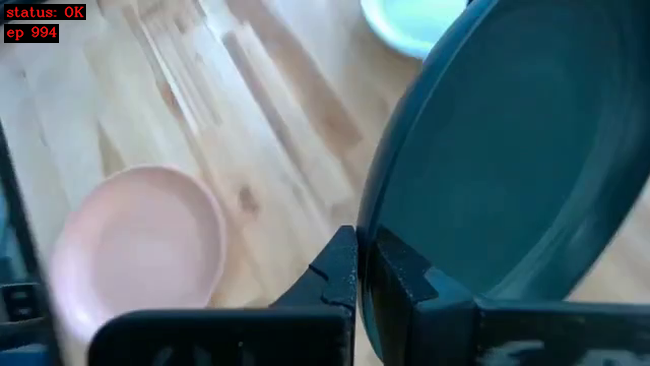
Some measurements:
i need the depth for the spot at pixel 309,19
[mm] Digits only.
435
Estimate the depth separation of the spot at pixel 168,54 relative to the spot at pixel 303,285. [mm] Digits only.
381
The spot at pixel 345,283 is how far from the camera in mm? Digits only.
67
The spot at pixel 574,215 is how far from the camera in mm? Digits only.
189
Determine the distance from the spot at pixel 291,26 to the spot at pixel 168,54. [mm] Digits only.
174
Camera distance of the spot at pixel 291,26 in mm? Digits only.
435
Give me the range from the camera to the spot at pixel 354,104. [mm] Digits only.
396
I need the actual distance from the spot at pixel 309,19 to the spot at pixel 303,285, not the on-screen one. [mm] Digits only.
439
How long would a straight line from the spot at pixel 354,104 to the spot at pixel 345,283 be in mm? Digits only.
349
